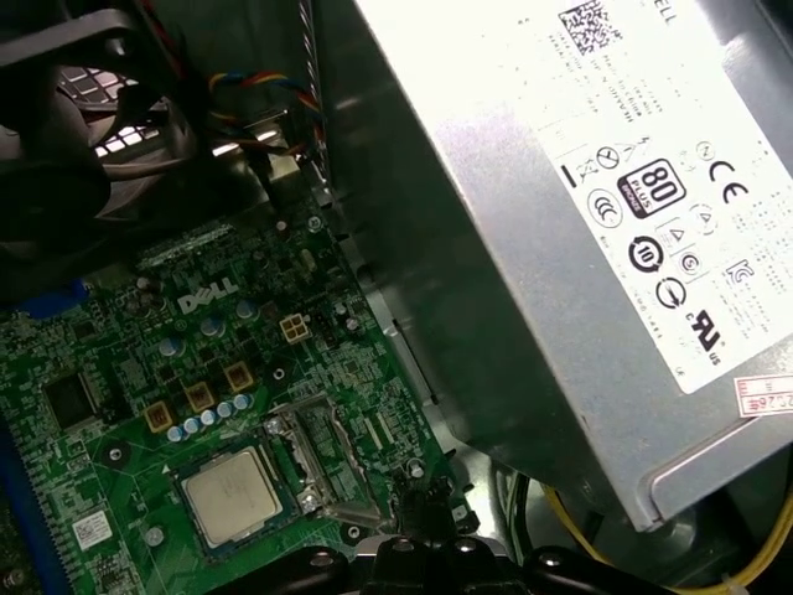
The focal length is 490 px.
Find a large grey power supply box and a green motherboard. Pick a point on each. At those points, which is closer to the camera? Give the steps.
Large grey power supply box: at (563, 185), depth: about 9.0 cm
Green motherboard: at (213, 418), depth: about 20.5 cm
Compare the depths: 9.0 < 20.5
Closer: large grey power supply box
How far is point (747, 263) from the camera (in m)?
0.091
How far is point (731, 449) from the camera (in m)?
0.084
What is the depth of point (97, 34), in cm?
8.6
